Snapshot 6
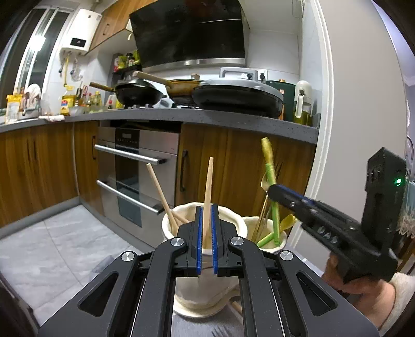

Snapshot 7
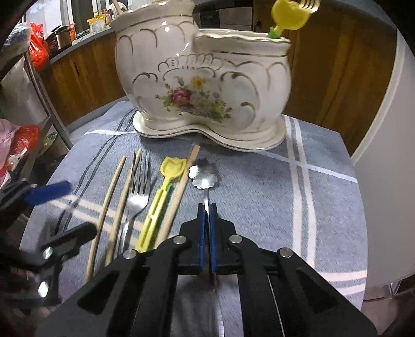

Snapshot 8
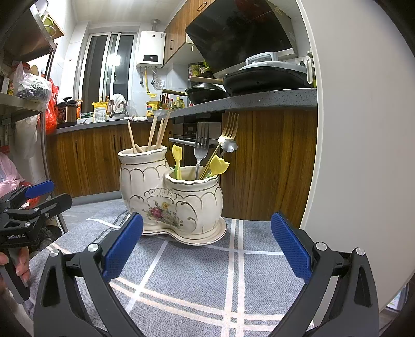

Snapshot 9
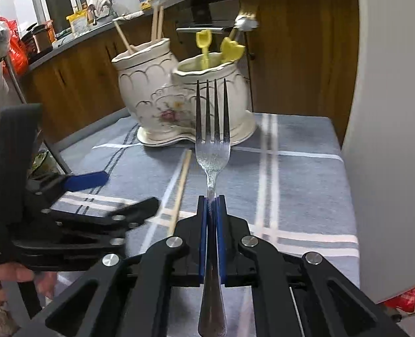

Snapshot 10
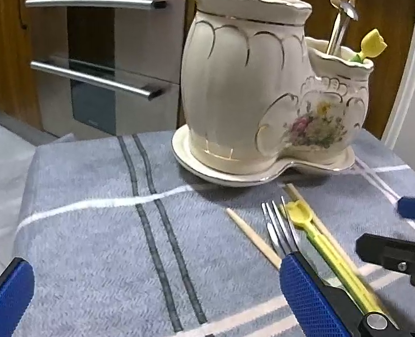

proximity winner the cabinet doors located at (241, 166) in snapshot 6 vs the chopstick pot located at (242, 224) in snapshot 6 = chopstick pot
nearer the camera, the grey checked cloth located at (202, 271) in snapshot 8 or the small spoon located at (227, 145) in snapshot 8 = grey checked cloth
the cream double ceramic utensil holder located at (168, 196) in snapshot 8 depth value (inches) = 8.6
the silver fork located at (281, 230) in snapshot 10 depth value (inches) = 8.8
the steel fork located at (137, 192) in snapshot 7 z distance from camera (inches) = 5.7
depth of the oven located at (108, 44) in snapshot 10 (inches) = 27.8
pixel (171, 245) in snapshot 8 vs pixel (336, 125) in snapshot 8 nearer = pixel (336, 125) in snapshot 8
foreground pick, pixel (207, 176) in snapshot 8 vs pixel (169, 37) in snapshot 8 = pixel (207, 176) in snapshot 8
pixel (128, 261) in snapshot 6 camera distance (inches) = 2.4
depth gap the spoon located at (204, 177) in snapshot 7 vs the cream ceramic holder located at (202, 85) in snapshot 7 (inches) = 1.6
